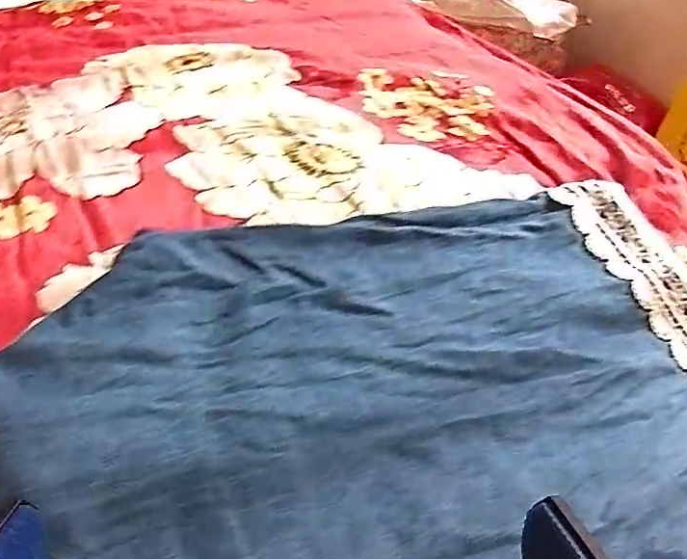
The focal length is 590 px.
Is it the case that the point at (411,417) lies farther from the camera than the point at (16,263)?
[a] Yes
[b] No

b

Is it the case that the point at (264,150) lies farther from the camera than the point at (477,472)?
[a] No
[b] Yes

b

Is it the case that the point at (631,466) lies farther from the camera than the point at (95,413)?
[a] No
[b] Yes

b

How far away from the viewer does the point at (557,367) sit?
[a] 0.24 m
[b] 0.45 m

a

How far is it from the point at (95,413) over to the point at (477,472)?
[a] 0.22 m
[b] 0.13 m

b

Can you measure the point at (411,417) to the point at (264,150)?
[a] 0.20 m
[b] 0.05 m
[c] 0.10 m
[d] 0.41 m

a

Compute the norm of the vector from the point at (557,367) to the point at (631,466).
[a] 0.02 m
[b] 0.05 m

b

